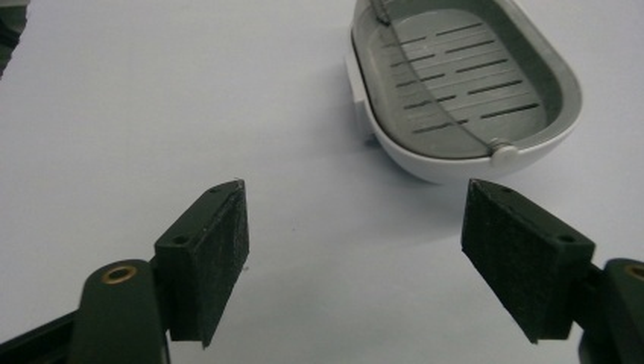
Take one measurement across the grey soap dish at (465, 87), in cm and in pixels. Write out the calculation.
Actual size ≈ 9.5 cm
Opposite edges: (353, 91), (579, 91)
Size in the image = 579 − 353 = 226 px
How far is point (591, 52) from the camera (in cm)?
25.0
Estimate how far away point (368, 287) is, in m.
0.139
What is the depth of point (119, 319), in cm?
5.3
